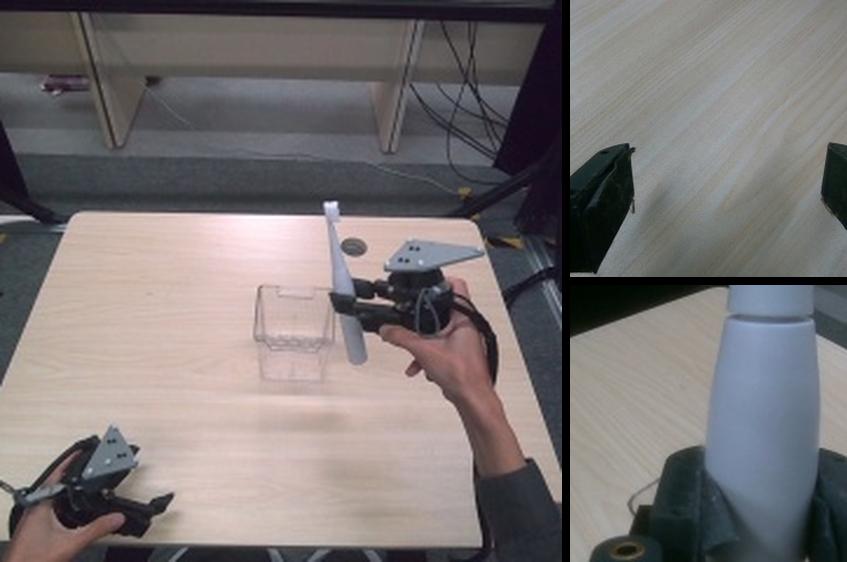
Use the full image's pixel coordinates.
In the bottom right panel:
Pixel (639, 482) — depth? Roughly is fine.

38 cm

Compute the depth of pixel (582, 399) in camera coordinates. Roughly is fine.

48 cm

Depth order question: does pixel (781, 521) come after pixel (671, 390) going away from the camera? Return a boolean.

false

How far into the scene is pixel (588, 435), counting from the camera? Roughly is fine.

43 cm

